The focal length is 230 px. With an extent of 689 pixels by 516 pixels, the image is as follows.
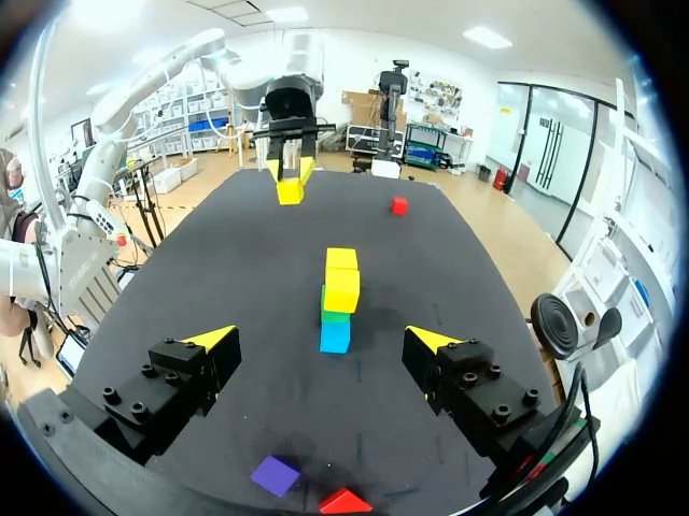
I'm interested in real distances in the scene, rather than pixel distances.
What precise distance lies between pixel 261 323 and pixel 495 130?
541.6 cm

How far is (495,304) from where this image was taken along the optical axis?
297 mm

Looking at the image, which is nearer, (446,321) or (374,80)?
(446,321)

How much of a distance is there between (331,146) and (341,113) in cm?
68.0

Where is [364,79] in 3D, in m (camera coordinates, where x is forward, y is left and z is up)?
(3.188, -0.624, 3.061)

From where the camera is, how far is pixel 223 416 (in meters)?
0.162

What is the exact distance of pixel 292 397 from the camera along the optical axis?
19.2 centimetres

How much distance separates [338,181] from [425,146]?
12.183ft

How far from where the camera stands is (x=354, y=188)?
0.608 m

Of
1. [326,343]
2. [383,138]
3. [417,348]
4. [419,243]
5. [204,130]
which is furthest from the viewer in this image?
[204,130]

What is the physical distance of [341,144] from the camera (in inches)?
151.62

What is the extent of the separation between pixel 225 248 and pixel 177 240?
0.396 feet

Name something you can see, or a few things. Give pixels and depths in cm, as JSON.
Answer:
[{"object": "white wall", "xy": [345, 65], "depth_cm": 304.8}]

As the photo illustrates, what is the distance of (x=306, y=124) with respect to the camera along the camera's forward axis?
31.7cm

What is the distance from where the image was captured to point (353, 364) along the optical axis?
0.744ft

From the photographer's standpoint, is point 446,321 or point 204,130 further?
point 204,130

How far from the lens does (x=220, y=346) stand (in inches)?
3.17

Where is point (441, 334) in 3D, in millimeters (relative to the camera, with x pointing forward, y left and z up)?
(259, -148, -112)
